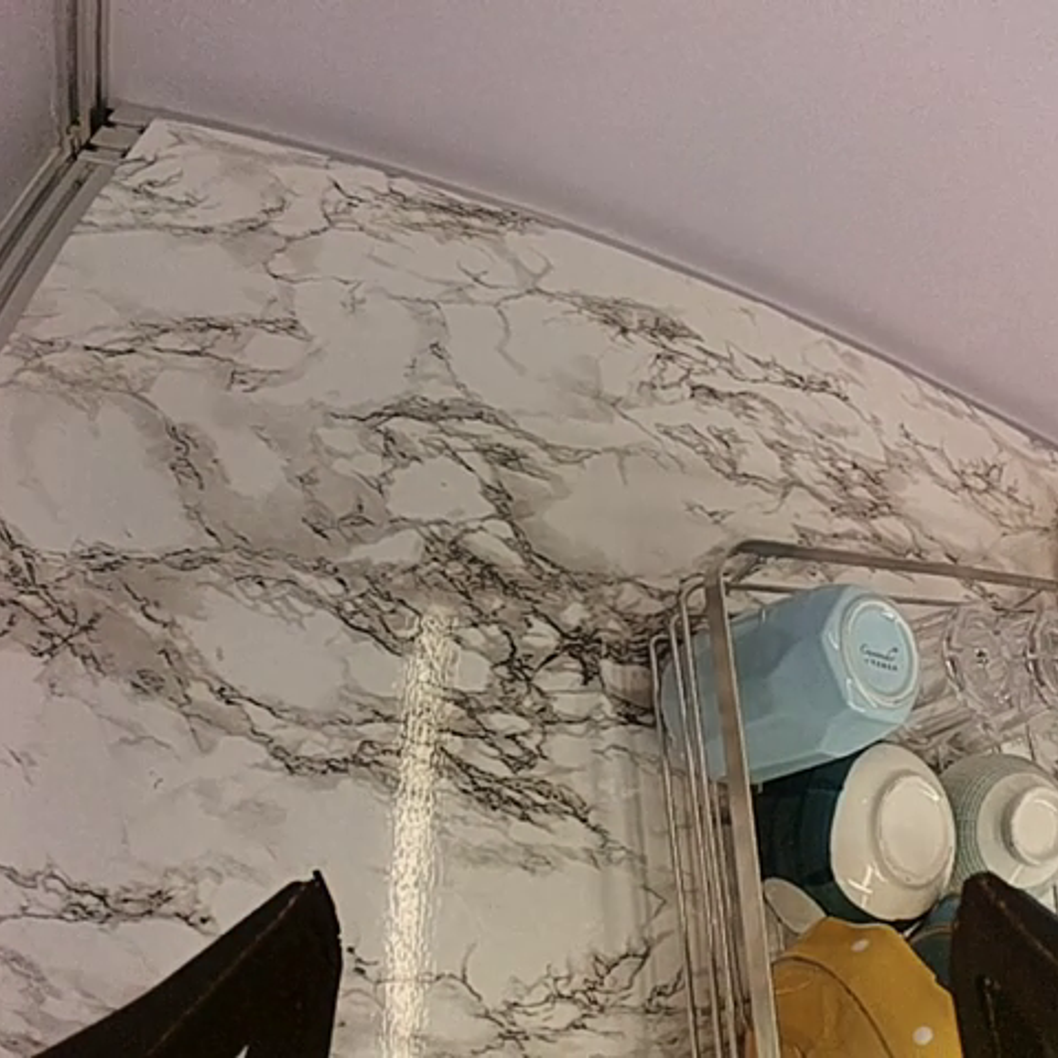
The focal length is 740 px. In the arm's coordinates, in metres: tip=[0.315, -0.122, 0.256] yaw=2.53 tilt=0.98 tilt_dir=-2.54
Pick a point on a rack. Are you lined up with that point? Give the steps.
Rack: pixel (721, 924)
Spot straight below the gripper: (384, 892)
Error right in the picture ≈ 0.173 m
Error up in the picture ≈ -0.015 m
Picture right, in the arm's axes = (cos(yaw), sin(yaw)) = (cos(2.53), sin(2.53)) = (-0.819, 0.574)
Picture up, in the arm's axes = (-sin(yaw), cos(yaw)) = (-0.574, -0.819)
Move = error right × picture right + error up × picture up = 0.173 × (-0.819, 0.574) + (-0.015) × (-0.574, -0.819) = (-0.133, 0.112) m
Target = tip + move = (0.315, -0.122) + (-0.133, 0.112) = (0.182, -0.010) m
Distance to move = √((-0.133)² + 0.112²) = 0.174 m
Lined up (within 0.02 m)? 0.174 ≥ 0.02, so no
